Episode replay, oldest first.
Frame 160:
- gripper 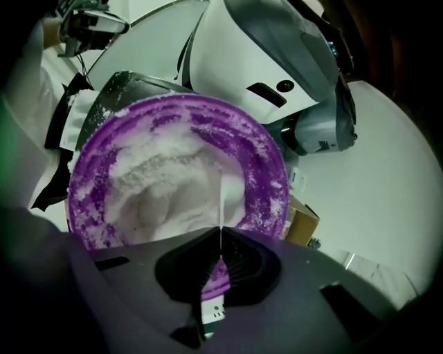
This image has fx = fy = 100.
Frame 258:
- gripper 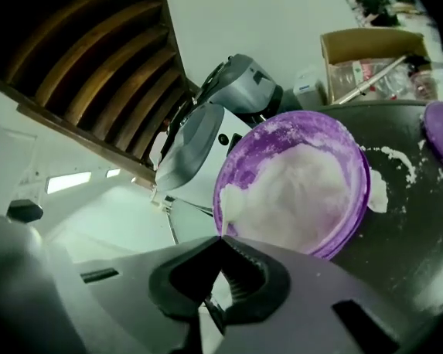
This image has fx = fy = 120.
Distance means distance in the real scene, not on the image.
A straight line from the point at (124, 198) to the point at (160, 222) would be one hundred fourteen centimetres long.
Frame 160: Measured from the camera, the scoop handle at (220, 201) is fourteen centimetres away.
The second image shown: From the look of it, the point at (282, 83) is seventy-seven centimetres from the camera.
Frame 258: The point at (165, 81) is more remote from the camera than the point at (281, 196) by eighty-nine centimetres.
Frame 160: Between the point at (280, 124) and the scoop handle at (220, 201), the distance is seventy-six centimetres.
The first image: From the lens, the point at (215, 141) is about eleven centimetres away.
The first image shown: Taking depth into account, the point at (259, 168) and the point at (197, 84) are thirty-eight centimetres apart.
